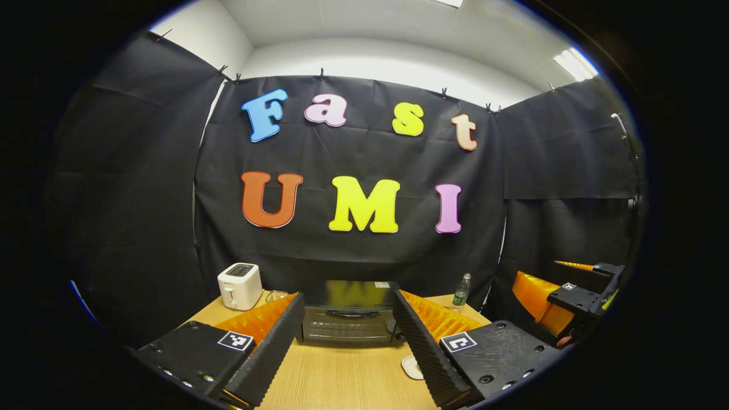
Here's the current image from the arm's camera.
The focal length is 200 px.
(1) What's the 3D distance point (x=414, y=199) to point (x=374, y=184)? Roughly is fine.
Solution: From point (x=414, y=199) to point (x=374, y=184) it is 21 centimetres.
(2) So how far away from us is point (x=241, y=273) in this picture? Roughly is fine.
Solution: From where the picture was taken, point (x=241, y=273) is about 56 centimetres away.
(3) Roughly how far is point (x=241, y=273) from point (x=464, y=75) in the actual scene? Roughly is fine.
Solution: From point (x=241, y=273) to point (x=464, y=75) it is 182 centimetres.
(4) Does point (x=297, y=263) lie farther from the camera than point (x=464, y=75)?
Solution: no
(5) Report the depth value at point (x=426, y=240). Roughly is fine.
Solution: In this image, the depth of point (x=426, y=240) is roughly 89 centimetres.
